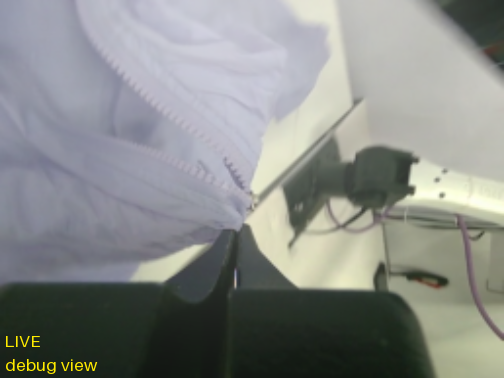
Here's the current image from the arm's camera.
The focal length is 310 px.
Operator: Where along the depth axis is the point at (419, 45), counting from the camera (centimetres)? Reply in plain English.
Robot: The point at (419, 45) sits about 57.9 cm away.
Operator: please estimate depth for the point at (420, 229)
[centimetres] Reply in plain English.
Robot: Its depth is about 90.2 cm.
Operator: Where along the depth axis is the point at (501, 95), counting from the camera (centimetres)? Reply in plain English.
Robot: Roughly 55.4 cm from the viewpoint.
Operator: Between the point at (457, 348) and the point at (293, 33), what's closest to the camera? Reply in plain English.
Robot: The point at (293, 33).
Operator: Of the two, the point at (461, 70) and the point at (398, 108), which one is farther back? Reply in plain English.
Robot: The point at (398, 108) is deeper.
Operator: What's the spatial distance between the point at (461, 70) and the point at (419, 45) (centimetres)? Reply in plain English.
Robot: 8.9 cm
